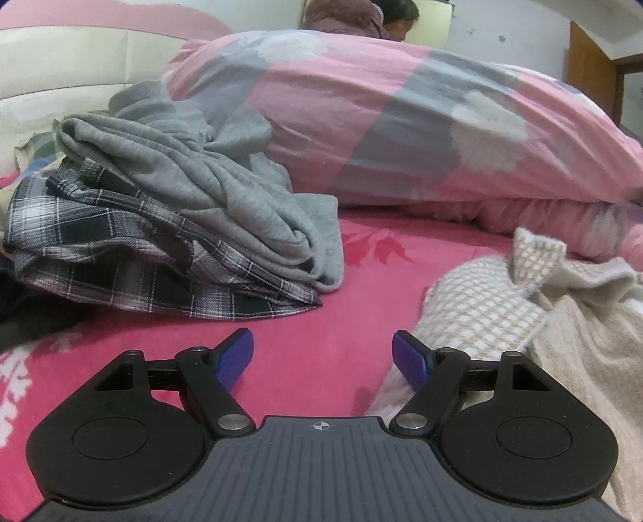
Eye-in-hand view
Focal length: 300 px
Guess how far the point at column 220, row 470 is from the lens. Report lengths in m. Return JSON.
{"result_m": 0.048}

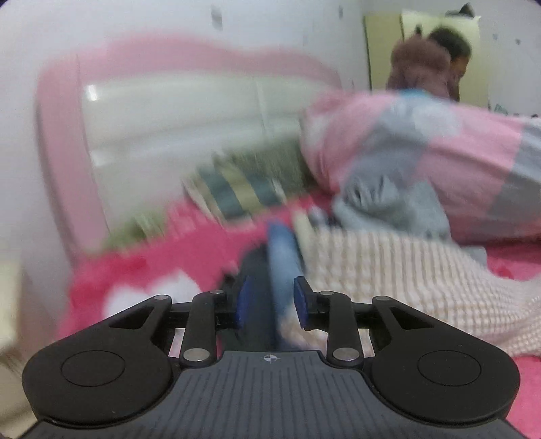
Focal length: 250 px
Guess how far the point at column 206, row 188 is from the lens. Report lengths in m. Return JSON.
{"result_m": 0.634}

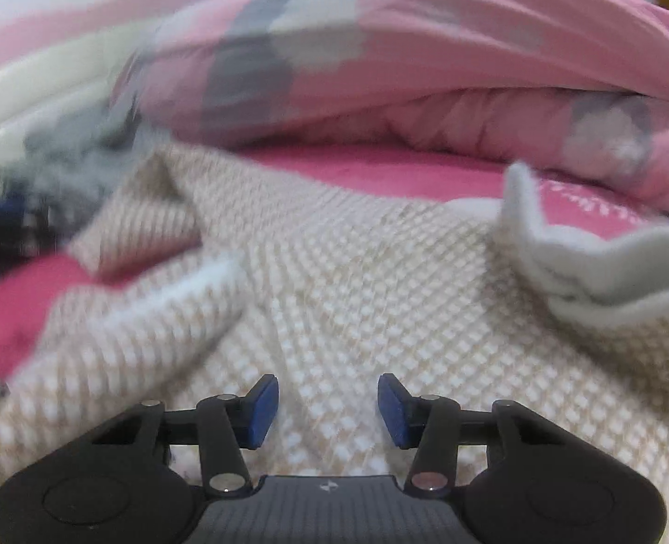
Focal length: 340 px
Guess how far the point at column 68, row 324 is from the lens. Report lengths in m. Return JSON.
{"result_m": 0.193}

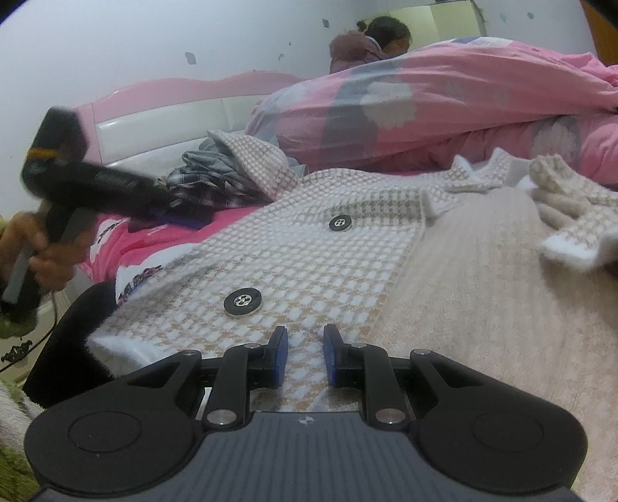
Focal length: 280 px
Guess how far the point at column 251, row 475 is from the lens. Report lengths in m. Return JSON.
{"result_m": 0.042}

